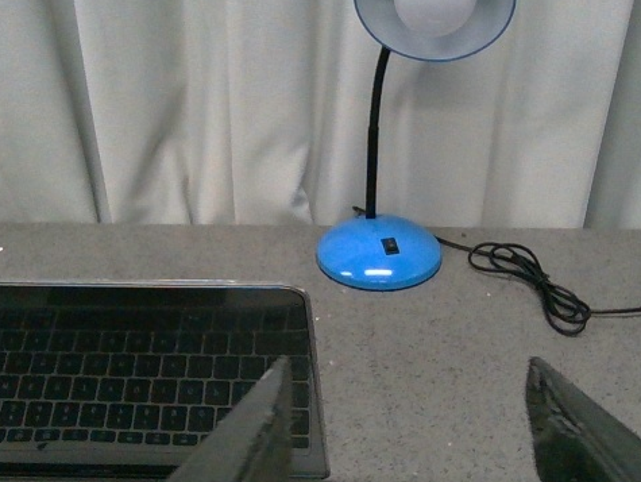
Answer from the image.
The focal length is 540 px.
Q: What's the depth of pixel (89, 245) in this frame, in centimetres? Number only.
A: 64.6
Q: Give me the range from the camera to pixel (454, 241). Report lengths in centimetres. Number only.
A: 63.8
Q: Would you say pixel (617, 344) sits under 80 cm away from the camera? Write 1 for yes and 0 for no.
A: 1
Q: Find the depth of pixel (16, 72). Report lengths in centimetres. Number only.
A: 58.8
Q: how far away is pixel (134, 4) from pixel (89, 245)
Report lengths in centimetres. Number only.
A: 27.3
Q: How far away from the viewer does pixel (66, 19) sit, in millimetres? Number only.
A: 583
